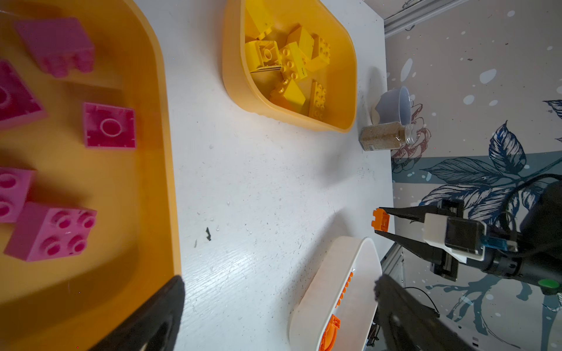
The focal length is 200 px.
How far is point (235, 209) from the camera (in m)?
0.262
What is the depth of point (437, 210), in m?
0.270
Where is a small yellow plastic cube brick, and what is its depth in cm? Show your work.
Pixel: (287, 96)
Edge pixels: (274, 88), (305, 100)
Apparent span = √((305 − 274)² + (100 − 88)²) = 33 px
Physical span ≈ 5.1 cm
Depth = focal length × physical span ÷ apparent span = 200 × 5.1 ÷ 33 = 30.9 cm
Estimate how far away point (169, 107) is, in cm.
20.7
